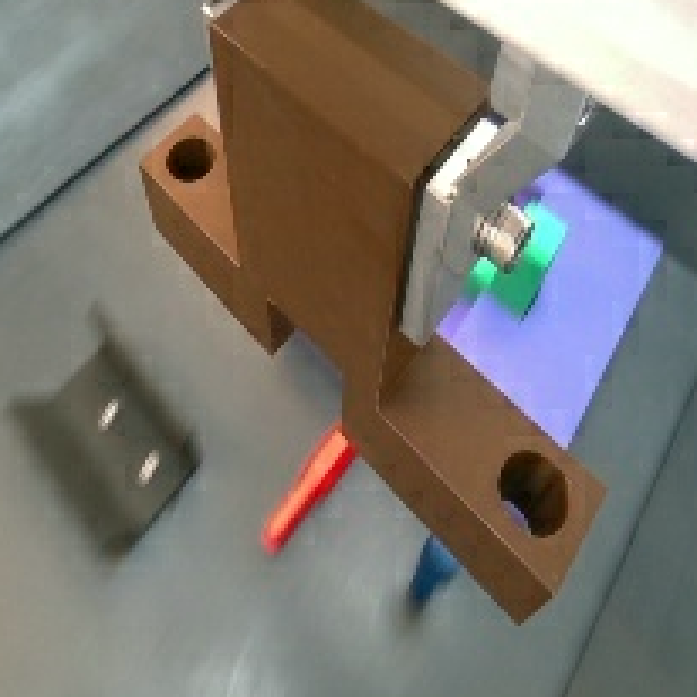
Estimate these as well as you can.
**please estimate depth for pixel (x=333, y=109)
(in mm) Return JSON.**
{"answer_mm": 110}

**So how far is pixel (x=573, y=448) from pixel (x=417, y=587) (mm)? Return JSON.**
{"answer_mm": 169}

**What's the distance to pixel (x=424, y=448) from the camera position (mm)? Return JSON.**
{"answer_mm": 157}

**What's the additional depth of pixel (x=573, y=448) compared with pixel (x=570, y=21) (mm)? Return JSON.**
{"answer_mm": 376}

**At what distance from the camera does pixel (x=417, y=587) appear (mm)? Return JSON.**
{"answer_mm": 365}

